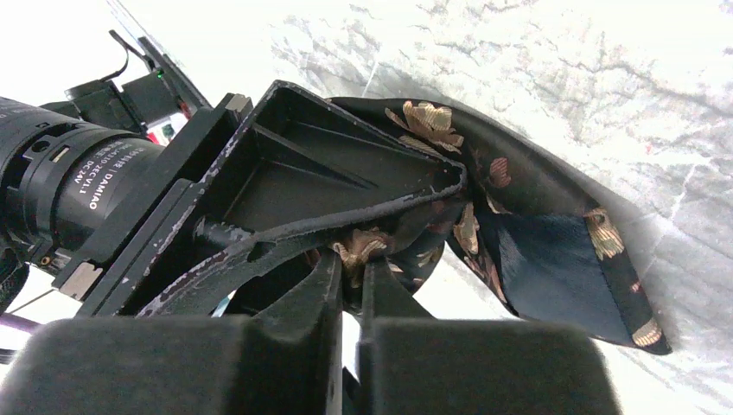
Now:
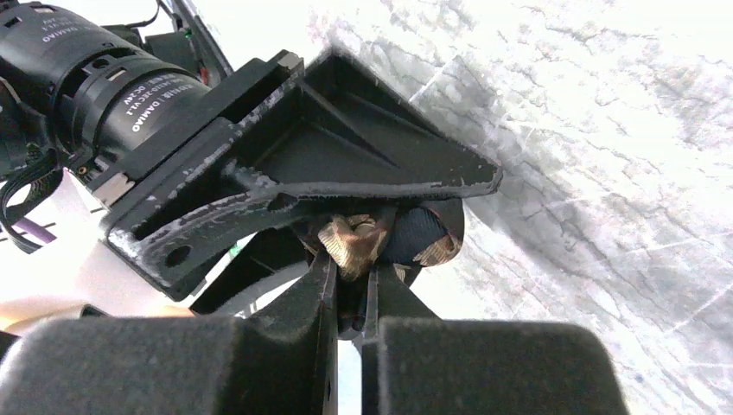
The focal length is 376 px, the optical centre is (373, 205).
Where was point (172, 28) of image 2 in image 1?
[146, 70]
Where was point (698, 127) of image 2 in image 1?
[581, 126]
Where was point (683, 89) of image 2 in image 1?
[559, 92]
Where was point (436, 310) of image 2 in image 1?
[429, 305]
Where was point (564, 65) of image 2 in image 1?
[459, 76]
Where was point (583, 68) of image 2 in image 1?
[476, 78]
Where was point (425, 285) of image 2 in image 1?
hidden
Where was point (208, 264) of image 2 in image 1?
hidden
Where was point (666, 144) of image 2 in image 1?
[562, 143]
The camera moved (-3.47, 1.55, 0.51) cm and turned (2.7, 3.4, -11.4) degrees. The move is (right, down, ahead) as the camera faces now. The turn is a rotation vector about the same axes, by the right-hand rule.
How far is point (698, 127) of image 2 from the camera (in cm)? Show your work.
In image 1: (581, 126)
Lens distortion: small
Without the rotation = (581, 126) rotated by (-2.7, -3.4, 11.4) degrees = (561, 185)
Parallax in x = 561 − 698 = -137 px
Pixels from centre = 561 − 373 = 188 px
Depth = (focal length × move right − pixels from centre × move ahead) ÷ parallax = (376 × (-3.47) − 188 × 0.51) ÷ (-137) = (-1304.72 − 95.88) ÷ (-137) = -1400.6 ÷ (-137) = 10.2 cm
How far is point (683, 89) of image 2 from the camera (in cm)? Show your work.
In image 1: (559, 92)
Lens distortion: small
Without the rotation = (559, 92) rotated by (-2.7, -3.4, 11.4) degrees = (546, 149)
Parallax in x = 546 − 683 = -137 px
Pixels from centre = 546 − 373 = 173 px
Depth = (focal length × move right − pixels from centre × move ahead) ÷ parallax = (376 × (-3.47) − 173 × 0.51) ÷ (-137) = (-1304.72 − 88.23) ÷ (-137) = -1392.95 ÷ (-137) = 10.2 cm
